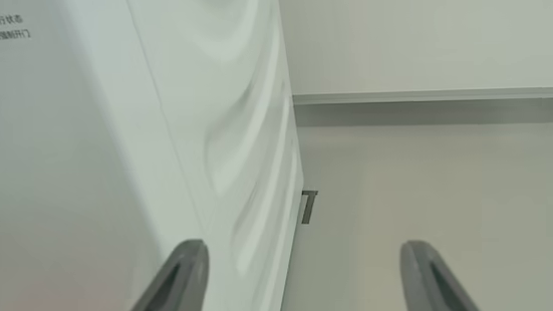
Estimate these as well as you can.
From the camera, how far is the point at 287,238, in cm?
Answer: 66.0 cm
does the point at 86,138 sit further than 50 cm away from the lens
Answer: no
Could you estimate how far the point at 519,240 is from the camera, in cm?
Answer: 66.4 cm
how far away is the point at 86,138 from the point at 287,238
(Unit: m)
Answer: 0.443 m
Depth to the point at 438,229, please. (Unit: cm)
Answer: 70.6 cm
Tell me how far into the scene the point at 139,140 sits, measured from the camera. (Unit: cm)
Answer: 26.3 cm
